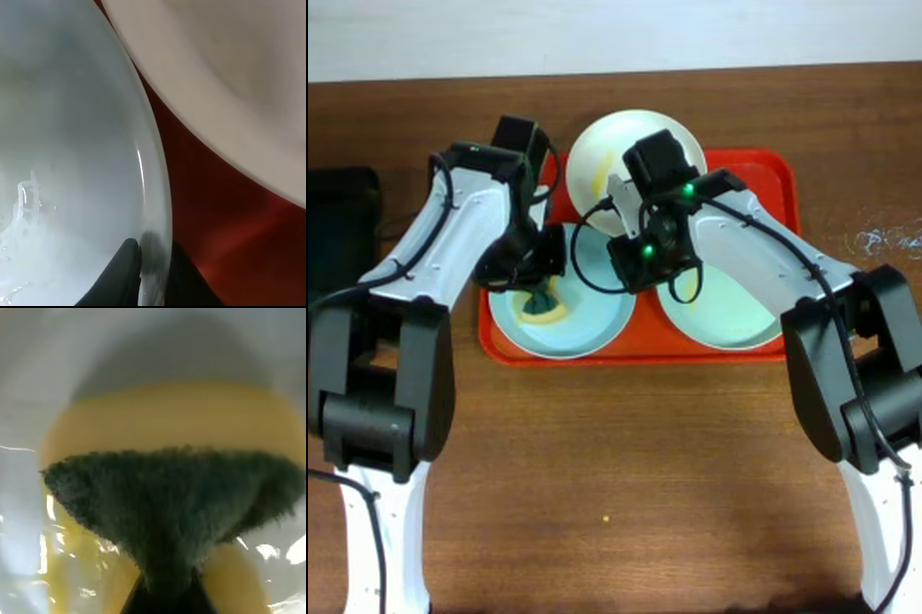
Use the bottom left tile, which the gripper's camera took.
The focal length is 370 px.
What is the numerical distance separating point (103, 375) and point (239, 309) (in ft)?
0.117

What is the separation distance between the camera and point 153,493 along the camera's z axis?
86 mm

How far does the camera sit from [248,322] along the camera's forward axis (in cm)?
8.6

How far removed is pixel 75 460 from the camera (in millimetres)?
92

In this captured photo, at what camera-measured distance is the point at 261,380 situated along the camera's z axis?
0.307 feet

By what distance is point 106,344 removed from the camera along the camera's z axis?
0.086 m

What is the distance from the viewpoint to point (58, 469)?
0.093 metres

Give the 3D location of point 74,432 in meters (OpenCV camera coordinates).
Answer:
(-0.019, -0.007, 0.093)

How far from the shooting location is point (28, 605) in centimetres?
11.5

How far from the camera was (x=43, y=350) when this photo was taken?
85mm

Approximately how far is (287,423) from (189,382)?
0.030 metres

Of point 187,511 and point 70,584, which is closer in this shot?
point 187,511

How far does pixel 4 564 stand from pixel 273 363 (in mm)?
93

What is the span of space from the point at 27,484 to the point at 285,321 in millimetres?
77

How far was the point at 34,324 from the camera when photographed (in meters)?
0.082

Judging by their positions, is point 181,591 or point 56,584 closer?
point 181,591

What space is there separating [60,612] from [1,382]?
0.071m

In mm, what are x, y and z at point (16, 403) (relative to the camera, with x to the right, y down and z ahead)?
(-33, -14, 91)

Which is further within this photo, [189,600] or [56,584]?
[56,584]

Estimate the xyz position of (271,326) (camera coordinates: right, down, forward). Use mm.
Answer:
(28, -32, 87)

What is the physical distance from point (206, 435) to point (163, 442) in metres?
0.011
